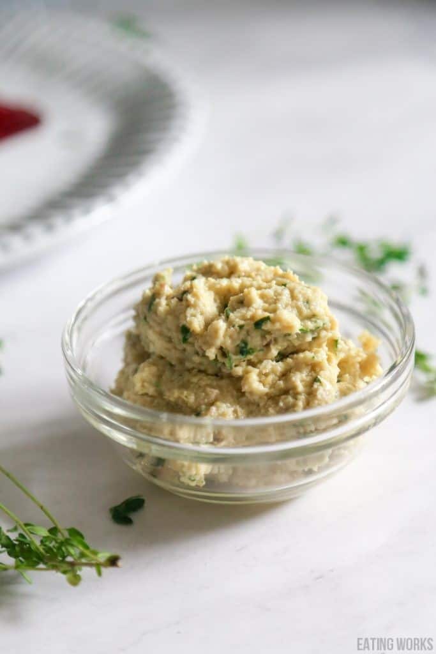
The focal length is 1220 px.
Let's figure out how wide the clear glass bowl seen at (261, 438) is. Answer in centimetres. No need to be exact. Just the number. 9
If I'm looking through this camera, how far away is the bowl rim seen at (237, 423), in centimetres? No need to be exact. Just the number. 29
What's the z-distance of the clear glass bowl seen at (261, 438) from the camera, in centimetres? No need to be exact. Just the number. 30
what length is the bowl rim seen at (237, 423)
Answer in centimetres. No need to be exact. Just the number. 9
